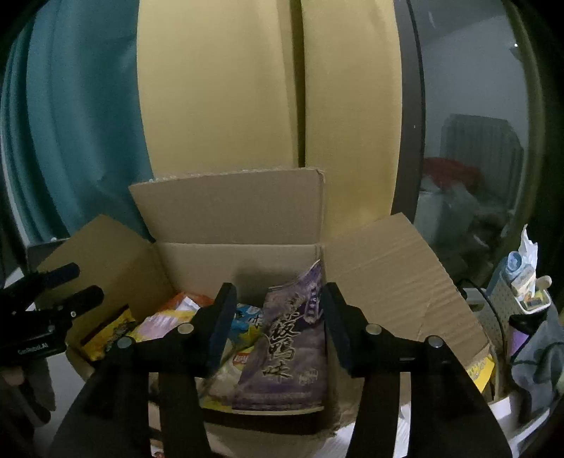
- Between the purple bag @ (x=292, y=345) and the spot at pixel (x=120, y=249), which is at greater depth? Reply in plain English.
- The spot at pixel (x=120, y=249), I'd say.
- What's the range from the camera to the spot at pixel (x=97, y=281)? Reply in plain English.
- 8 in.
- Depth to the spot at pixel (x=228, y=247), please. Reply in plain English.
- That's 12 in.
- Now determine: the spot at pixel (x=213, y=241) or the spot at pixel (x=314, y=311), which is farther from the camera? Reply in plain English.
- The spot at pixel (x=213, y=241) is farther.
